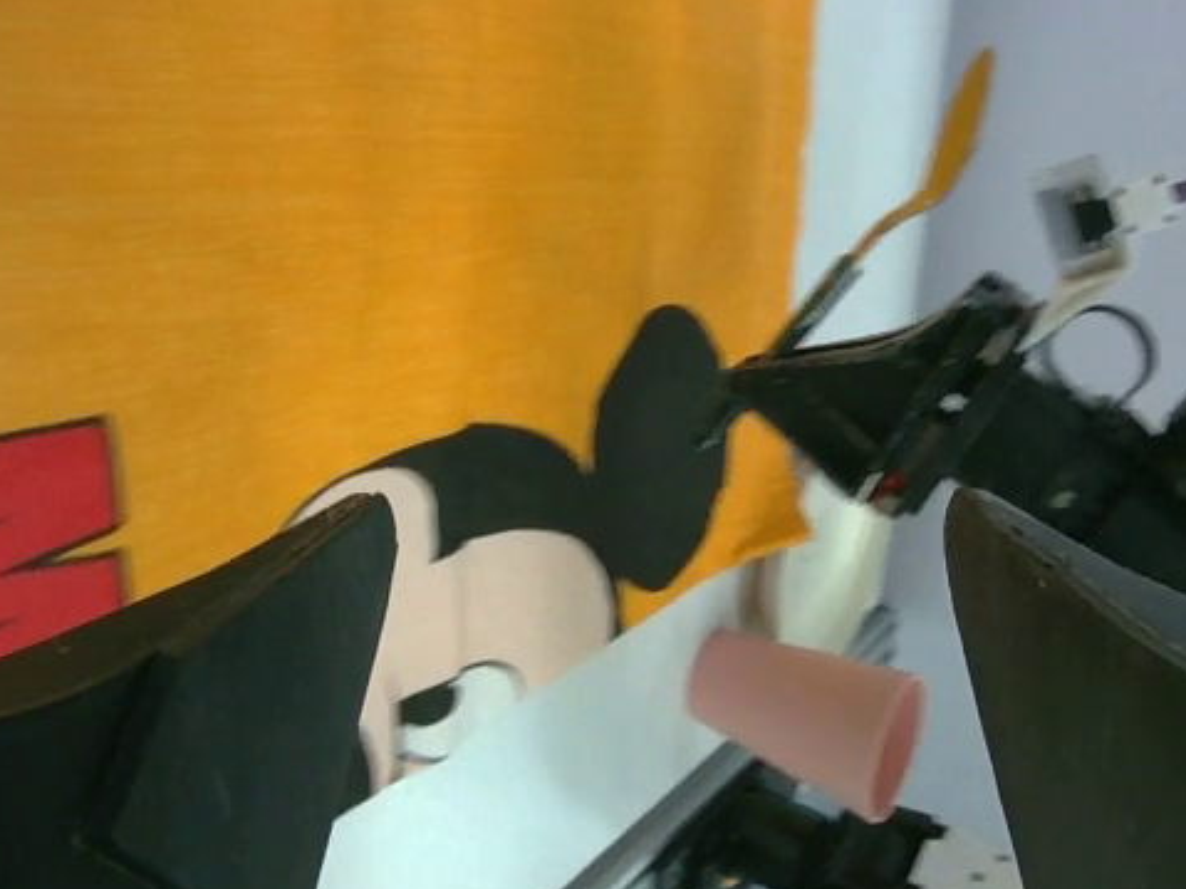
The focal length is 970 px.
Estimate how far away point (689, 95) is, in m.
0.474
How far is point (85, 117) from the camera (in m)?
0.248
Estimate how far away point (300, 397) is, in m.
0.319
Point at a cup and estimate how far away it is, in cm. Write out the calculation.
Position in the image: (808, 719)
Edge pixels: (687, 693), (915, 753)
Size in the image = sqrt((915 - 687)**2 + (753 - 693)**2) = 236 px
True size ~ 14.3 cm
Distance from the camera = focal length * true size / size in the image = 970 * 14.3 / 236 = 58.8 cm
